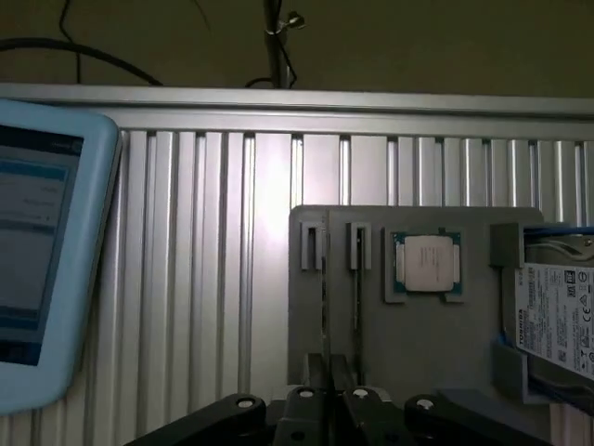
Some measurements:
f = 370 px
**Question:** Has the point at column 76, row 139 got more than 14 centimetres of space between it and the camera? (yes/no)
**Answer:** yes

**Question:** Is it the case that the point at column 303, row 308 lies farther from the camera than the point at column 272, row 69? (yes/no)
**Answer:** no

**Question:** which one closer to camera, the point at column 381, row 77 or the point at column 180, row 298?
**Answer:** the point at column 180, row 298

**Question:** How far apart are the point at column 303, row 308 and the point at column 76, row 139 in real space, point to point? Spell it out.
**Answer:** twenty-one centimetres

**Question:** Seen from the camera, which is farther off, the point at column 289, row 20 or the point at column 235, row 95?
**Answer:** the point at column 289, row 20

